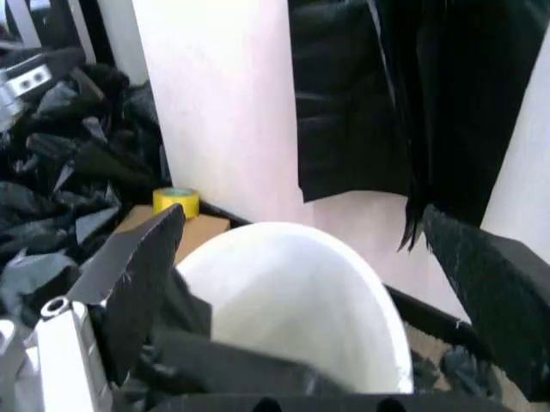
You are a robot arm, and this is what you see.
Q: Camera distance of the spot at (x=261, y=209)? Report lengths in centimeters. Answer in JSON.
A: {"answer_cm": 68.7}
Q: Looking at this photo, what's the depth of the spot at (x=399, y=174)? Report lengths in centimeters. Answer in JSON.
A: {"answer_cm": 45.3}
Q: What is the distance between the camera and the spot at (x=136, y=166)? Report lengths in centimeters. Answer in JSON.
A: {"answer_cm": 77.7}
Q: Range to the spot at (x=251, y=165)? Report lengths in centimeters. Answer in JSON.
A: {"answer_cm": 64.7}
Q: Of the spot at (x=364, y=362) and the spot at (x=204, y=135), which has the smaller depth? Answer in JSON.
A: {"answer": "spot at (x=364, y=362)"}
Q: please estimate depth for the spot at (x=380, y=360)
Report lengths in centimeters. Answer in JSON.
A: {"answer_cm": 28.7}
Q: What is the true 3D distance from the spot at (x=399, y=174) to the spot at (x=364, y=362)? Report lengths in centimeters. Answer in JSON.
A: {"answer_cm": 24.2}
